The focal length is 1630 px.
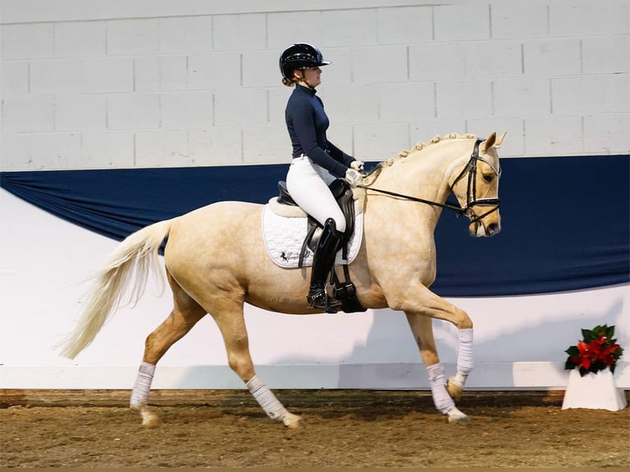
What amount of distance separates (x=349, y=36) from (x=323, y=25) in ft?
0.66

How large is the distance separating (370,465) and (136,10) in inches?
208

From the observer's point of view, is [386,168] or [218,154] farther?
[218,154]

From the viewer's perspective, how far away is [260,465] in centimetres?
740

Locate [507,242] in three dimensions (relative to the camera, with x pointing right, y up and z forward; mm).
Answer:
(1299, -47, 10977)

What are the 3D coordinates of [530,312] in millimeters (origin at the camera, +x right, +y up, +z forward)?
(1446, -511, 10953)

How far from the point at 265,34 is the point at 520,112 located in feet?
6.07

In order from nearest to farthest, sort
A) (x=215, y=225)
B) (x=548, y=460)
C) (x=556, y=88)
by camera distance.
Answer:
(x=548, y=460)
(x=215, y=225)
(x=556, y=88)

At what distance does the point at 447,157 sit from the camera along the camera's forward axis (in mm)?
9242

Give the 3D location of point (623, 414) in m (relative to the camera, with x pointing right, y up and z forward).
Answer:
(1.83, -1.06, 9.66)

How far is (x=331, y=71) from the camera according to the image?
11.3m

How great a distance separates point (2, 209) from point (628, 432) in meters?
5.24

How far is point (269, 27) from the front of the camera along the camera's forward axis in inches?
446

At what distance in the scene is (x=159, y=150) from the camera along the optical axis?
1154 centimetres

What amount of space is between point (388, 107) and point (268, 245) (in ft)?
7.75

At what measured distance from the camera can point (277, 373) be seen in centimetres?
1114

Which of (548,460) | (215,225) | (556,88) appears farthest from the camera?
(556,88)

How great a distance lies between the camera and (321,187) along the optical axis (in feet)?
29.5

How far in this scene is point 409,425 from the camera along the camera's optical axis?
358 inches

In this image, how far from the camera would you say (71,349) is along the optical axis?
31.8 feet

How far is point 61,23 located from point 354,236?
12.1 ft

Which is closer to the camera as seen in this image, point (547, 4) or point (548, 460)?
point (548, 460)

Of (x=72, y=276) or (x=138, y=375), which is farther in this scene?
(x=72, y=276)
